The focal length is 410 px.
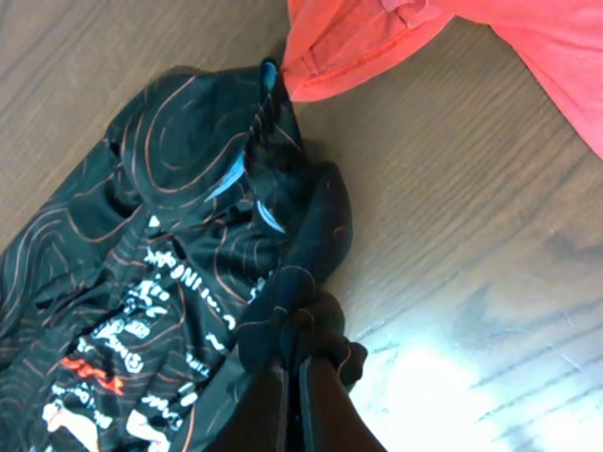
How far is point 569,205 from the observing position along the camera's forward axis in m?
0.27

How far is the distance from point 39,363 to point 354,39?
0.40m

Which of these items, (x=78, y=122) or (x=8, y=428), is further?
(x=8, y=428)

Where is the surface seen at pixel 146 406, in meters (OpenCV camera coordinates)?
(-0.134, 0.156, 0.349)

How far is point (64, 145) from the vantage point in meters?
0.37

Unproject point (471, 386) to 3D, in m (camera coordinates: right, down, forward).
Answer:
(0.119, 0.112, 0.287)

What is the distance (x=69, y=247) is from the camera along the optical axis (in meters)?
0.35

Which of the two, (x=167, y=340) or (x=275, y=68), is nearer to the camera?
(x=275, y=68)

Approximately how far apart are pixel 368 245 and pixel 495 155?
105 mm

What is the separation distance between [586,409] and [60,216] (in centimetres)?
43.1

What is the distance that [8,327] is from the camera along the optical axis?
38.6 centimetres

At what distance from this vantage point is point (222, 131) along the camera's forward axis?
30.6 centimetres

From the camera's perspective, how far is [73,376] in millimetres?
368

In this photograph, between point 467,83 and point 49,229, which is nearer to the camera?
point 467,83

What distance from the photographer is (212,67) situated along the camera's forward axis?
32.6 cm

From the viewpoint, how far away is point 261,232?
1.003ft

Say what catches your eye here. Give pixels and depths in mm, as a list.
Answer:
- jersey (133,301): 346 mm

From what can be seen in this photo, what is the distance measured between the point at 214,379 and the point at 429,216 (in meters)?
0.21
